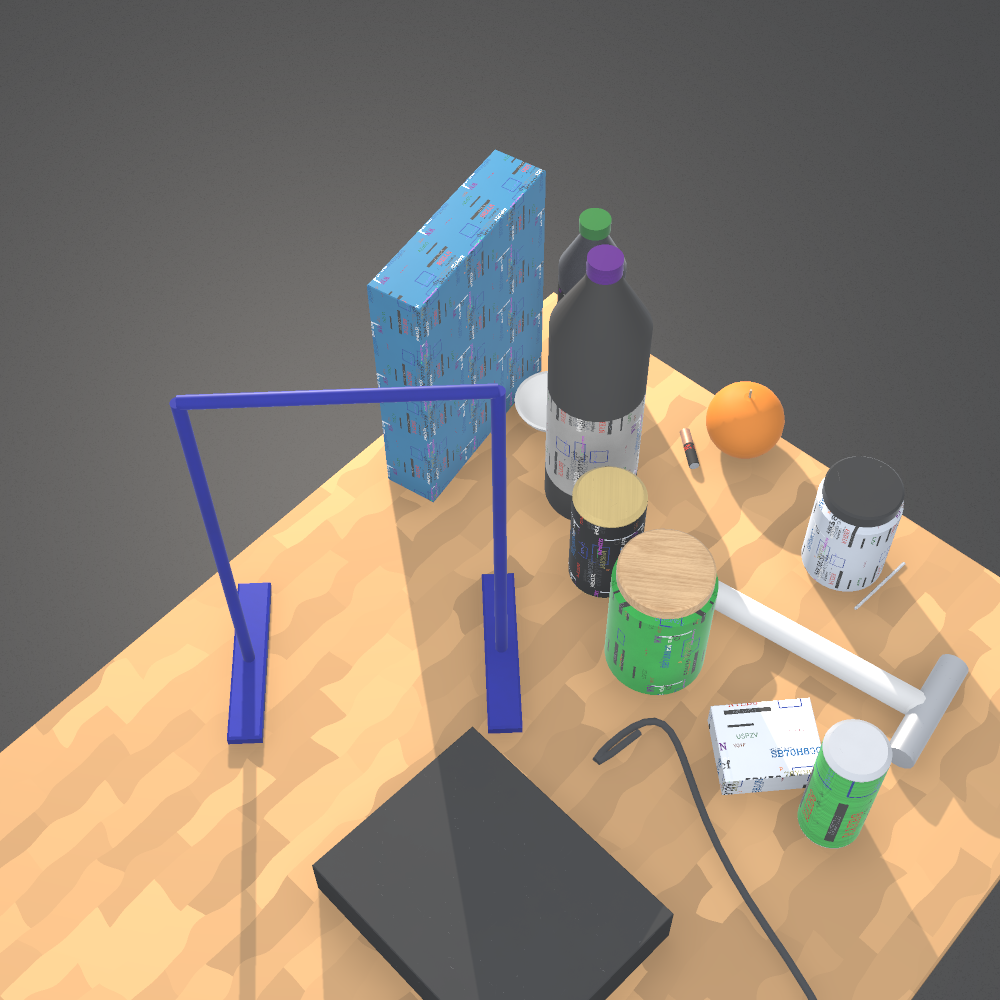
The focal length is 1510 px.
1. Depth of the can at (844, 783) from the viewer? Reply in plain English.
Looking through the camera, the can at (844, 783) is about 1.15 m away.
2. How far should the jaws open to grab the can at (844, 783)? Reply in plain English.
A grasp on the can at (844, 783) requires a jaw opening of about 0.05 m.
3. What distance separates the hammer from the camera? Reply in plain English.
From where the picture was taken, the hammer is about 1.31 m away.
